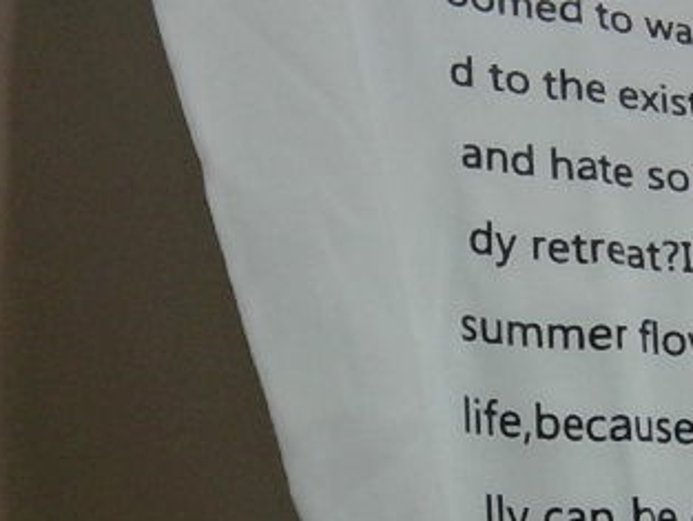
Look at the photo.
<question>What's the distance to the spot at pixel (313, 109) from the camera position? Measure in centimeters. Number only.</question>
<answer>24.8</answer>
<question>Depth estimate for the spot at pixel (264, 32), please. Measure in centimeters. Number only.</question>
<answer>25.3</answer>
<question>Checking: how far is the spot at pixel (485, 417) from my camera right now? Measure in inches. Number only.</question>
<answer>9.5</answer>
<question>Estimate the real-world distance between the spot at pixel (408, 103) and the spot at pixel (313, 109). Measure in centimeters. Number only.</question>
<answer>2.7</answer>
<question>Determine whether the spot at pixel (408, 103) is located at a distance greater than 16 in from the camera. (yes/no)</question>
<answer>No.</answer>
